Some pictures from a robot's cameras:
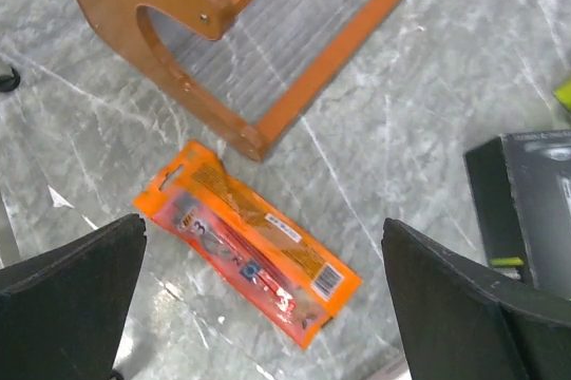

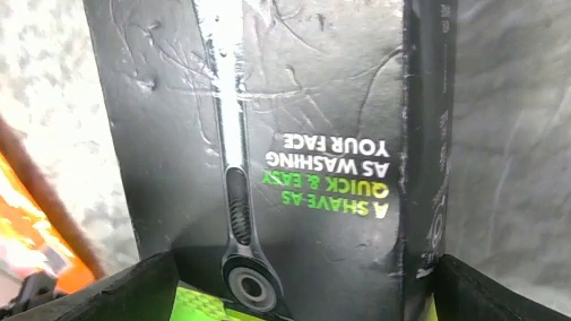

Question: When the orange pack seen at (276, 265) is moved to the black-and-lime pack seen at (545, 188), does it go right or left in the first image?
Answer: right

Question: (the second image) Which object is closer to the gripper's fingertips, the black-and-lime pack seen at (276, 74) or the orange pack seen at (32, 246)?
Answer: black-and-lime pack

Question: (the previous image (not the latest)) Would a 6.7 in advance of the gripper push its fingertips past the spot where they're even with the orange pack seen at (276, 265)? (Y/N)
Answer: Y.

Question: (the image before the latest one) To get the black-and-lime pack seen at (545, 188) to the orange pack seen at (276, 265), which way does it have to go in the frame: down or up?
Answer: down

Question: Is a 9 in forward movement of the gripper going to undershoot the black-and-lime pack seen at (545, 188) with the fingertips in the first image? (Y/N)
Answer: N.

